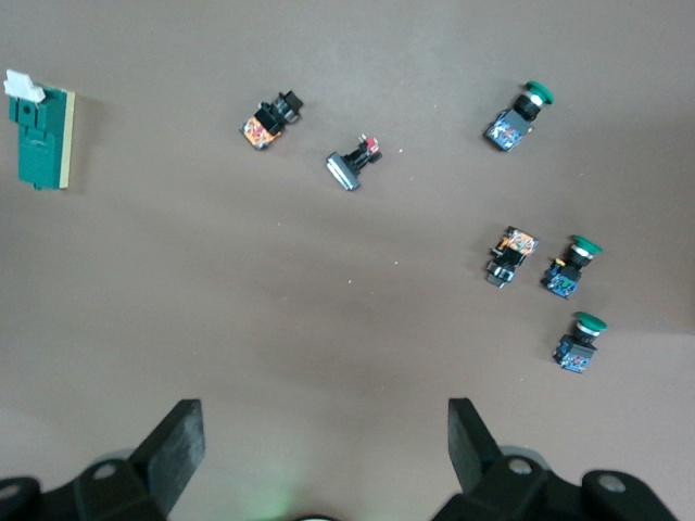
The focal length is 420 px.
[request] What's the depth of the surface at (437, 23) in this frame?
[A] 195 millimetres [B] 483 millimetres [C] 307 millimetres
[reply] B
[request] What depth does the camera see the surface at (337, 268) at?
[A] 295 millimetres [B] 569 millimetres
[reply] B
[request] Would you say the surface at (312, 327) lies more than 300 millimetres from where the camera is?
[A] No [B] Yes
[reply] B
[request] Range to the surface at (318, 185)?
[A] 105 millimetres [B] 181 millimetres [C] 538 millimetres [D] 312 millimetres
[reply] C
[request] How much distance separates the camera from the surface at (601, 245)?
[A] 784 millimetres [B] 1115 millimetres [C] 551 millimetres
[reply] C
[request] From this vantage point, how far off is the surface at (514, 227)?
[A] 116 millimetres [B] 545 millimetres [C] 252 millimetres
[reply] B
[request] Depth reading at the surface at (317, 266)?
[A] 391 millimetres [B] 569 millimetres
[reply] B
